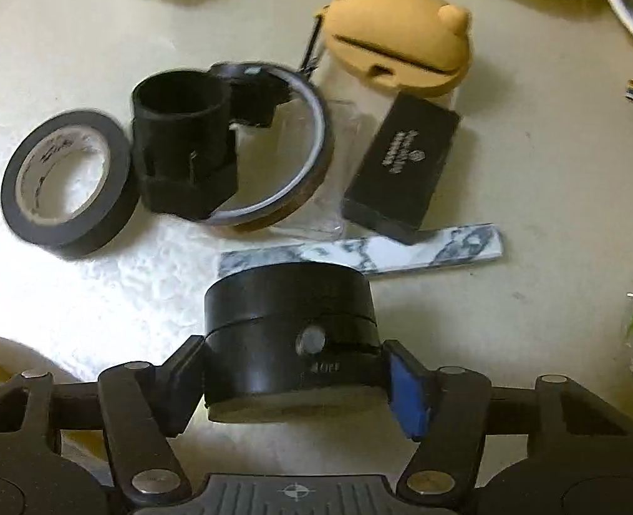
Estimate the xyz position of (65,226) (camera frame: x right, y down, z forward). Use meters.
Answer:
(-0.109, -0.013, 0.183)

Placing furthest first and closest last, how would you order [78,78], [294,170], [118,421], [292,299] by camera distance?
1. [78,78]
2. [294,170]
3. [292,299]
4. [118,421]

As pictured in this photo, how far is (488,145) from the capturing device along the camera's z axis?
0.210 meters

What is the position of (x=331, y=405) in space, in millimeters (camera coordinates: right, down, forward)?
(5, 43, 132)

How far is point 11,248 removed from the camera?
20.0 cm

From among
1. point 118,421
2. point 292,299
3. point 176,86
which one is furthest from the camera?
point 176,86

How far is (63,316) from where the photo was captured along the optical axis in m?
0.190

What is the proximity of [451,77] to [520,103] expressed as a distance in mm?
55

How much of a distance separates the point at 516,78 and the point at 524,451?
18.5cm

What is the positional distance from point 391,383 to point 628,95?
22.9 cm

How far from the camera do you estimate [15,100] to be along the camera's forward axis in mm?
230

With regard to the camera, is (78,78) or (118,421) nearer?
(118,421)

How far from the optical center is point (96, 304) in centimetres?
19.1

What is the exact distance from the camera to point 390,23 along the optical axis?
0.177m

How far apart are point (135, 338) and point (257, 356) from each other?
9.0cm

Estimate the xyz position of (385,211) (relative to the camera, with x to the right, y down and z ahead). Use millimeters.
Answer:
(26, -17, 177)

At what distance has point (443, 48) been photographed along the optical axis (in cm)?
17.7

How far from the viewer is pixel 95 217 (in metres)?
0.184

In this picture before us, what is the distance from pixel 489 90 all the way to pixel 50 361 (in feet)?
0.828

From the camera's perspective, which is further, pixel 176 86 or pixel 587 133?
pixel 587 133

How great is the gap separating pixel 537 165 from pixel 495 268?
5.9 centimetres

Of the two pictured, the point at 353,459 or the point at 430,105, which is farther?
the point at 430,105

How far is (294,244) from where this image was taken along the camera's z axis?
0.189 metres
